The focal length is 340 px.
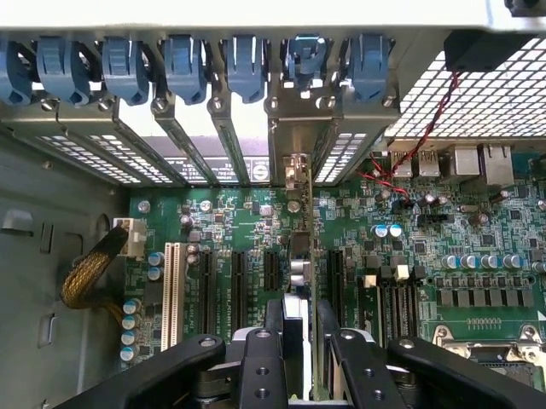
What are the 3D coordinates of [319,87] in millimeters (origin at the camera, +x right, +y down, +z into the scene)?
(17, -43, 120)

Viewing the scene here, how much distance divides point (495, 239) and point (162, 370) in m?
0.223

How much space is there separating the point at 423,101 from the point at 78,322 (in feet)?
0.681

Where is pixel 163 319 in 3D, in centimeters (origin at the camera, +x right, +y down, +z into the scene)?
(-6.6, 6.8, 20.3)

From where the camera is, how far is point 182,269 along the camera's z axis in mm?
213

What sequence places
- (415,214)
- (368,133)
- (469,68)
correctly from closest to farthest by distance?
(469,68), (368,133), (415,214)

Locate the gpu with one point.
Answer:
[296, 255]

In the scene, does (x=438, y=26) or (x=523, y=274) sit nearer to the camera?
(x=438, y=26)

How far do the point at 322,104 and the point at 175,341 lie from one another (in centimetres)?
16.2

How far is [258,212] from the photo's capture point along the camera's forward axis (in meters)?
0.224

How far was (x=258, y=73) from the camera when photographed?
110 millimetres

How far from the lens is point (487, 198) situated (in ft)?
0.739

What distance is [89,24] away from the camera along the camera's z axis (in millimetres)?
80

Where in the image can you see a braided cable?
(86, 272)

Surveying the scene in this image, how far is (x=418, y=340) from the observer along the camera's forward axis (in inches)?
4.10

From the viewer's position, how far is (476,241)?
8.68 inches

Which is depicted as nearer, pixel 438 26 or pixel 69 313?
pixel 438 26

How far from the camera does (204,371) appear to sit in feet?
0.307

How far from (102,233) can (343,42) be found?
0.177 metres
